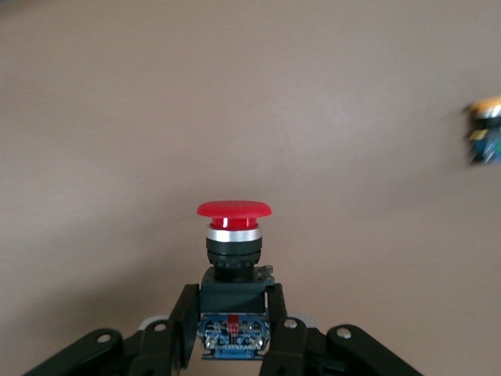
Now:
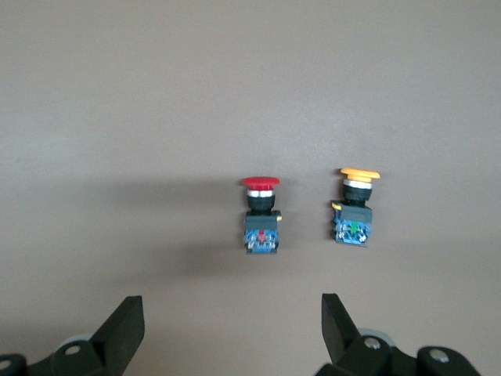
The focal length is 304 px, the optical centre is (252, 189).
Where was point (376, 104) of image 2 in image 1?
[481, 48]
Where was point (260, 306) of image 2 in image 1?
[429, 238]
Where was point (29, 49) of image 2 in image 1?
[192, 84]
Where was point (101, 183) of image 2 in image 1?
[277, 176]
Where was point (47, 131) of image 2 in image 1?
[222, 146]
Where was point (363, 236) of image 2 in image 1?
out of view
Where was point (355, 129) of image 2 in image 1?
[469, 73]
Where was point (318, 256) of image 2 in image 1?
[466, 183]
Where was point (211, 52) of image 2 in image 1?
[341, 45]
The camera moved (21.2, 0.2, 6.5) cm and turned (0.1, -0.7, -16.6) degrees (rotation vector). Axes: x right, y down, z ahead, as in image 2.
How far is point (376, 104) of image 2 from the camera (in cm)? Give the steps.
In image 1: (481, 48)
Lens distortion: small
Without the rotation = (481, 48) rotated by (-0.1, 0.7, 16.6) degrees = (518, 120)
Shift in x = 518 − 376 = 142 px
Pixels from centre = 518 − 252 = 266 px
Depth = (focal length × move right − pixels from centre × move ahead) ÷ shift = (304 × 21.2 − 266 × 6.5) ÷ 142 = (6444.8 − 1729) ÷ 142 = 4715.8 ÷ 142 = 33.2 cm
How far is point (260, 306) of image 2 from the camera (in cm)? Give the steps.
In image 1: (429, 238)
Lens distortion: small
Without the rotation = (429, 238) rotated by (-0.1, 0.7, 16.6) degrees = (412, 288)
Shift in x = 412 − 260 = 152 px
Pixels from centre = 412 − 252 = 160 px
Depth = (focal length × move right − pixels from centre × move ahead) ÷ shift = (304 × 21.2 − 160 × 6.5) ÷ 152 = (6444.8 − 1040) ÷ 152 = 5404.8 ÷ 152 = 35.6 cm
